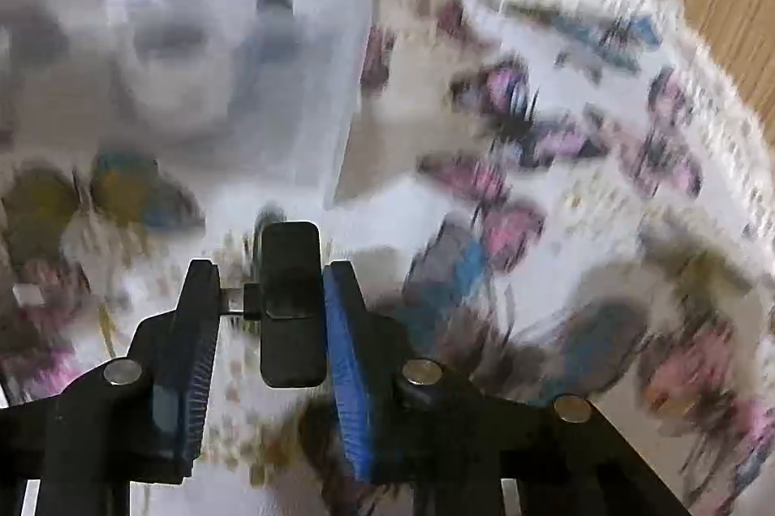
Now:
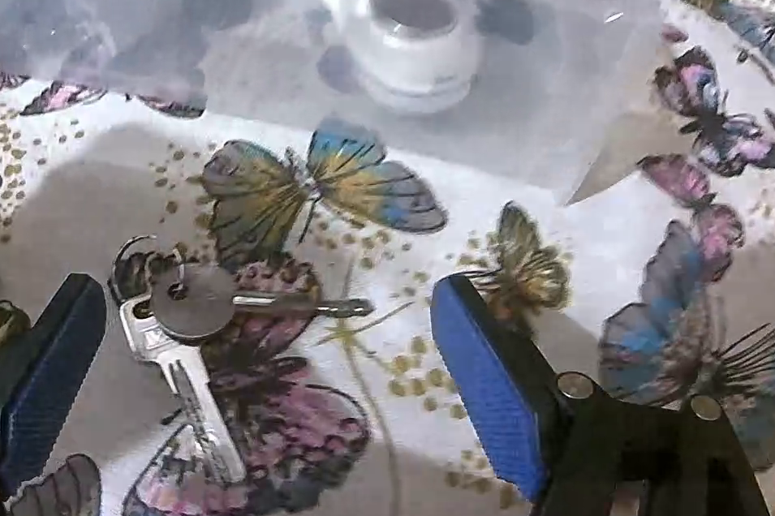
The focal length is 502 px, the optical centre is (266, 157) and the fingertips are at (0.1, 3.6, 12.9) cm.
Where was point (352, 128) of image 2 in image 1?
[131, 146]
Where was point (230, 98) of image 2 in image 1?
[37, 127]
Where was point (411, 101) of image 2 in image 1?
[170, 123]
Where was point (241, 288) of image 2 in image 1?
[20, 284]
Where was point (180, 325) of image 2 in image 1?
out of view
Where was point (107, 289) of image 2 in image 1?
out of view
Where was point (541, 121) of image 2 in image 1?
[299, 133]
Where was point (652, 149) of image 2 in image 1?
[438, 151]
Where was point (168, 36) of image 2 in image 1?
out of view
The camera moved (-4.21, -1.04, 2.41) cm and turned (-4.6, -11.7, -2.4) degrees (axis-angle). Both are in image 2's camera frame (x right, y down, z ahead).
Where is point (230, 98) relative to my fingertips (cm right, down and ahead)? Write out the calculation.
Same point in image 1: (37, 127)
Lens distortion: too large to triangulate
Depth by eye ≈ 17.6 cm
Right of the camera = (x - centre x) * depth / focal length = (230 - 266) * 17.6 / 502 = -1.3 cm
Down from the camera = (y - centre y) * depth / focal length = (98 - 157) * 17.6 / 502 = -2.1 cm
Offset = (right, down, depth) - fingertips = (-1.3, -2.1, 17.6) - (0.1, 3.6, 12.9) = (-1.4, -5.7, 4.7) cm
Between the fingers? no
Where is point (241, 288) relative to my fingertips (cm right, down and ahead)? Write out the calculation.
Same point in image 1: (20, 284)
Lens distortion: too large to triangulate
Depth by eye ≈ 13.9 cm
Right of the camera = (x - centre x) * depth / focal length = (241 - 266) * 13.9 / 502 = -0.7 cm
Down from the camera = (y - centre y) * depth / focal length = (288 - 157) * 13.9 / 502 = 3.6 cm
Offset = (right, down, depth) - fingertips = (-0.7, 3.6, 13.9) - (0.1, 3.6, 12.9) = (-0.8, 0.0, 1.0) cm
Between the fingers? maybe
